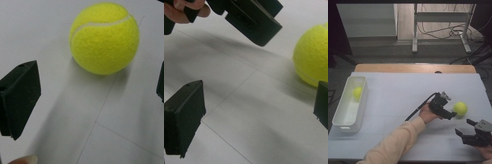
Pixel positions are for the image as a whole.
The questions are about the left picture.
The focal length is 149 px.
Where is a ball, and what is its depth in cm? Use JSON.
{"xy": [105, 37], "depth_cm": 11.5}
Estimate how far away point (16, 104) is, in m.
0.074
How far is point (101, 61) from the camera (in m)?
0.125
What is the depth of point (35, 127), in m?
0.128
